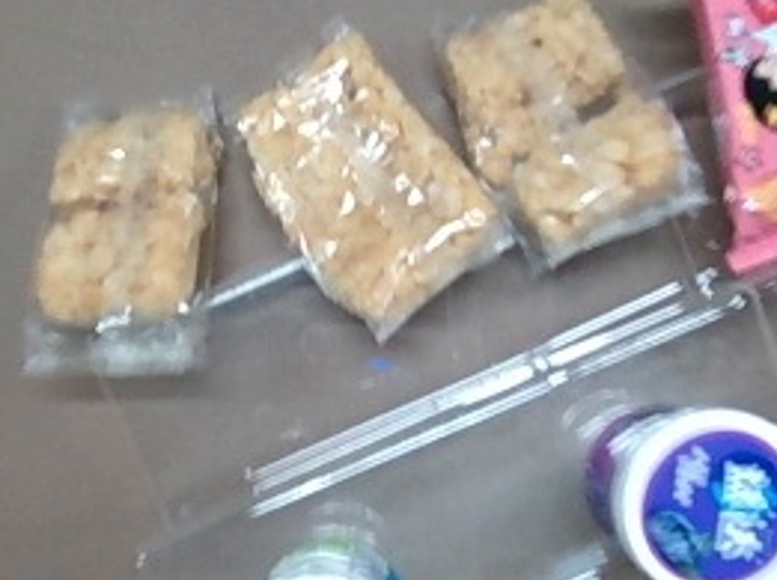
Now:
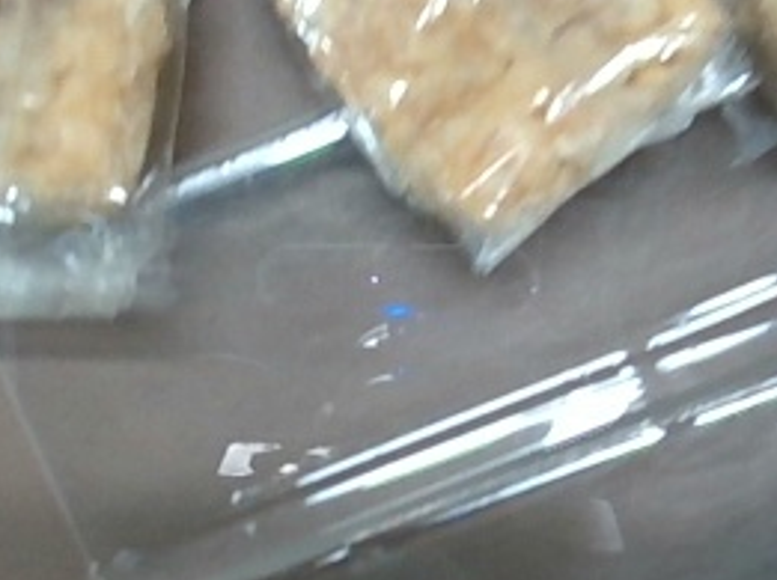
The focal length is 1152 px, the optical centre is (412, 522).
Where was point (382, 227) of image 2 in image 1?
[326, 319]
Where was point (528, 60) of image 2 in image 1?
[398, 232]
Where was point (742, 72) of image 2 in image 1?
[512, 236]
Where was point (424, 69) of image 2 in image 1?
[345, 236]
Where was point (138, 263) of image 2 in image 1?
[193, 343]
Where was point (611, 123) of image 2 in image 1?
[442, 264]
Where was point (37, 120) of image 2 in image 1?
[139, 270]
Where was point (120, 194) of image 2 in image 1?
[184, 308]
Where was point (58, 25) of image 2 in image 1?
[148, 219]
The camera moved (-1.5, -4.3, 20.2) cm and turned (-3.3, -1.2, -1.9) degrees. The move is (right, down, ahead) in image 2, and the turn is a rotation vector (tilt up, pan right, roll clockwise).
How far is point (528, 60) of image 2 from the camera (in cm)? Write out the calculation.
Same point in image 1: (398, 232)
Lens distortion: small
Corrected for the turn = (398, 232) rotated by (3.3, 1.2, 1.9) degrees = (433, 160)
Parallax in y = 160 - 60 = 100 px
Pixels from centre = 160 - 522 = -362 px
Depth = (focal length * move down - pixels from centre * move ahead) / parallax = (1152 * (-4.3) - (-362) * 20.2) / 100 = (-4953.6 - (-7312.4)) / 100 = 2358.8 / 100 = 23.6 cm
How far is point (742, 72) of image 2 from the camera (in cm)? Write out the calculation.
Same point in image 1: (512, 236)
Lens distortion: small
Corrected for the turn = (512, 236) rotated by (3.3, 1.2, 1.9) degrees = (549, 168)
Parallax in x = 549 - 742 = -193 px
Pixels from centre = 549 - 412 = 137 px
Depth = (focal length * move right - pixels from centre * move ahead) / parallax = (1152 * (-1.5) - 137 * 20.2) / (-193) = (-1728 - 2767.4) / (-193) = -4495.4 / (-193) = 23.3 cm
